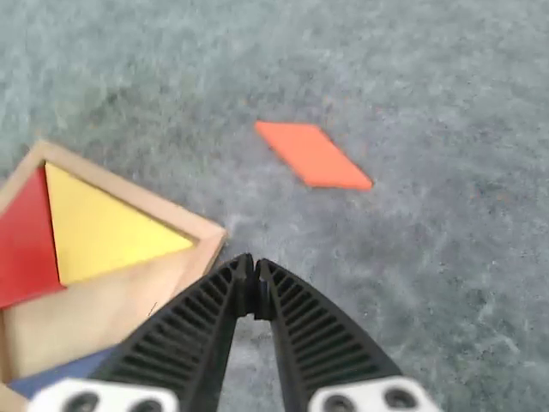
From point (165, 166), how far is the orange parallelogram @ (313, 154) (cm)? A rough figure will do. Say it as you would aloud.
nine centimetres
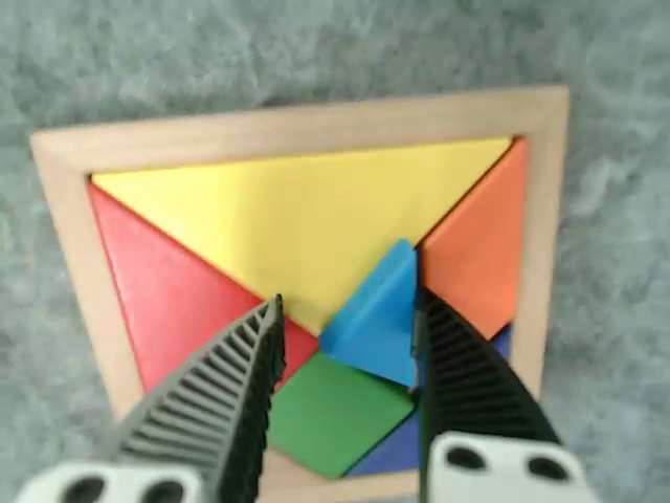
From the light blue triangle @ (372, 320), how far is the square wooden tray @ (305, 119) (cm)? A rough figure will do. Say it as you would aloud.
five centimetres
